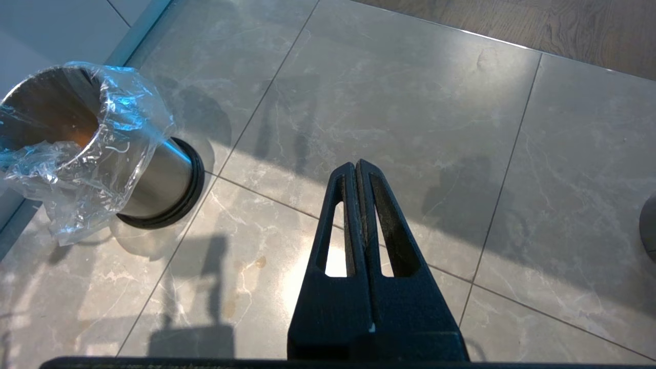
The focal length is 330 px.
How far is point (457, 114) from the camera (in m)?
0.725
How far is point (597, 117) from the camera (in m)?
0.695
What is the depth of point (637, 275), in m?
0.598
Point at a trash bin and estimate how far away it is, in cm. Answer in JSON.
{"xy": [94, 160], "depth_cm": 46.6}
